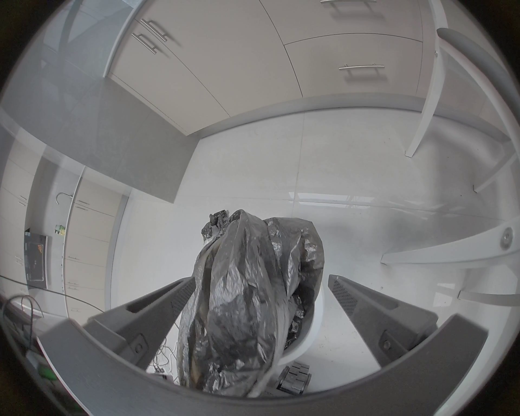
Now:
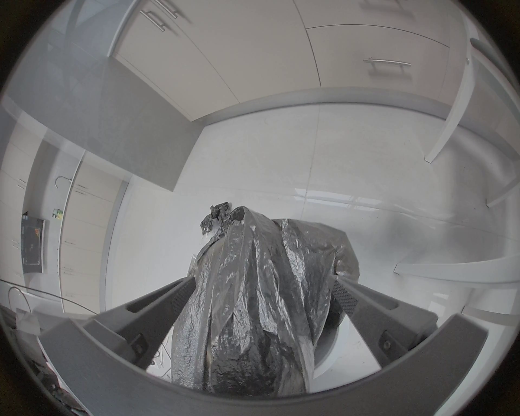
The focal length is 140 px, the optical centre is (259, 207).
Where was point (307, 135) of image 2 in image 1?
[293, 143]
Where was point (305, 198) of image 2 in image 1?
[294, 201]
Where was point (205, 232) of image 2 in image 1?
[205, 239]
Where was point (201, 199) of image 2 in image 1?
[200, 209]
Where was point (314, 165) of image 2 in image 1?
[300, 170]
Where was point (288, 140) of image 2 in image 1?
[276, 149]
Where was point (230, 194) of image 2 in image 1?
[226, 203]
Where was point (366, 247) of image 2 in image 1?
[352, 241]
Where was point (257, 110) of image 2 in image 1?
[247, 122]
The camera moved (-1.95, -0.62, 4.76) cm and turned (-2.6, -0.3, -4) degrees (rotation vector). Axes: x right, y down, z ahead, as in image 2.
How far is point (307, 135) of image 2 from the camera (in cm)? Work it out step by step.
Same point in image 1: (293, 143)
Lens distortion: too large to triangulate
Depth ≈ 48.7 cm
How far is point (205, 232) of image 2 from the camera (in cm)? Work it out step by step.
Same point in image 1: (205, 239)
Lens distortion: small
Corrected for the turn = (205, 239) rotated by (2.6, 0.3, 4) degrees = (204, 229)
Disparity in y = 229 - 232 = -3 px, too small to triangulate
Depth ≈ 45.4 cm
